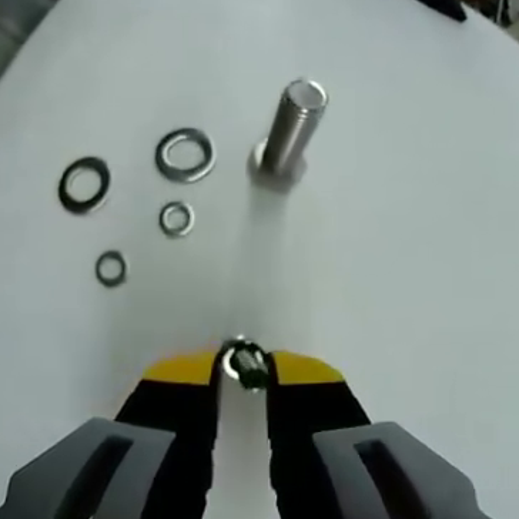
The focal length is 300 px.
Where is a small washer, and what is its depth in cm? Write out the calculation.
Location: (173, 208)
Edges: (177, 201), (177, 237)
Size in pixels = 237 - 201 = 36 px
True size ≈ 1.9 cm
Distance from the camera = focal length * true size / size in pixels = 300 * 1.9 / 36 = 15.8 cm
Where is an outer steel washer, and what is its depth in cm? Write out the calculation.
Location: (196, 136)
Edges: (156, 156), (214, 156)
Size in pixels = 214 - 156 = 58 px
True size ≈ 3.4 cm
Distance from the camera = focal length * true size / size in pixels = 300 * 3.4 / 58 = 17.6 cm
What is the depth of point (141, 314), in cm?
14.1
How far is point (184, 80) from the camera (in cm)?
18.6
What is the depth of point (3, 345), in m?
0.128
